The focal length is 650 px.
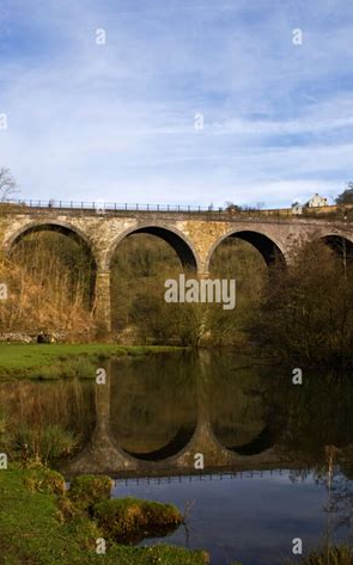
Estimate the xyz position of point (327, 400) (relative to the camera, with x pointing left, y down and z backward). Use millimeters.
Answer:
(-4171, 3276, -17565)

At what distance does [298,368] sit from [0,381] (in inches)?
463

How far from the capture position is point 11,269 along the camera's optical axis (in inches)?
1668

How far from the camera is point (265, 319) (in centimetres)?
2780

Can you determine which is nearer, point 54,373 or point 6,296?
point 54,373

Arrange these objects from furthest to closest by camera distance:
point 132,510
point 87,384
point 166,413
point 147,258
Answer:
point 147,258
point 87,384
point 166,413
point 132,510

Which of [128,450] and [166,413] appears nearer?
[128,450]

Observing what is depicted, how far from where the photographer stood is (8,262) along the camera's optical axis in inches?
1693

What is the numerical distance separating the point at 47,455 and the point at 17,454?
55 centimetres

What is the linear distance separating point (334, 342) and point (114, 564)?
2048 centimetres

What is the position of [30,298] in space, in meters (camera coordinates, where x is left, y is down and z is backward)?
(9.10, 1.00, -40.69)

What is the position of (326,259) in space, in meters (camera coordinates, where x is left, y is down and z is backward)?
(-6.08, -0.92, -26.14)

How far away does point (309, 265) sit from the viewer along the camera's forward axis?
2571 cm

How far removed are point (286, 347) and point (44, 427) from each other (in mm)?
15929

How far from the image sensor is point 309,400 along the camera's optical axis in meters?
17.8

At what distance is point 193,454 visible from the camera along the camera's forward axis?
12.0 meters

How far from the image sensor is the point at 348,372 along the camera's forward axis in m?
24.6

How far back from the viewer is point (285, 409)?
16.7 meters

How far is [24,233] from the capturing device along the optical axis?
151 feet

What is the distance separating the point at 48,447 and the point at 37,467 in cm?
178

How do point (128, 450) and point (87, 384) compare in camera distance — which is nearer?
point (128, 450)

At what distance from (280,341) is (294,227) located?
25.2 metres

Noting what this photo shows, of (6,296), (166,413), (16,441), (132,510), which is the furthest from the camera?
(6,296)
